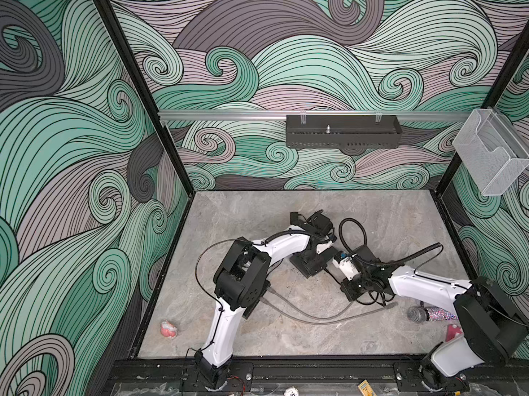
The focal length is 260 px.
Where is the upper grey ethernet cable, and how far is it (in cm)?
(294, 306), 88.6 cm
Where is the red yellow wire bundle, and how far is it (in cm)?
(244, 389), 71.8 cm
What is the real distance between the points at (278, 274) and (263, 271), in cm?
43.2
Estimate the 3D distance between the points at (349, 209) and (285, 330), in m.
0.58
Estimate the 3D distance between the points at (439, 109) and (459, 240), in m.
0.55
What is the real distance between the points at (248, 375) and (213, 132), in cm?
87.6
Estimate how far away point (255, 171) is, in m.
1.25
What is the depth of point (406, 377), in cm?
74.2
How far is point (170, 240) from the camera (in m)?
1.11
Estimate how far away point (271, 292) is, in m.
0.91
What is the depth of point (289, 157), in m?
1.16
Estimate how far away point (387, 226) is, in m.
1.12
